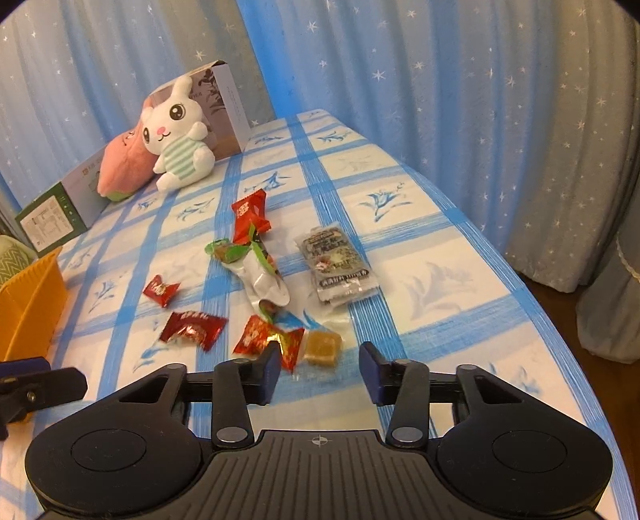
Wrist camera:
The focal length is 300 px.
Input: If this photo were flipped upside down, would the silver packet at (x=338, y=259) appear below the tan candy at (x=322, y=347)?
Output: yes
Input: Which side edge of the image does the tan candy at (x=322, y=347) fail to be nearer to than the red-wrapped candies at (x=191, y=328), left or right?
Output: left
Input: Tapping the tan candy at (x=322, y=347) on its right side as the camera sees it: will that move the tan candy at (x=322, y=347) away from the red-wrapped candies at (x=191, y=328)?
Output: no
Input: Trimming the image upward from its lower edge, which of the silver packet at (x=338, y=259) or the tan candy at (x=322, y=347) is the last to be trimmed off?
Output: the silver packet
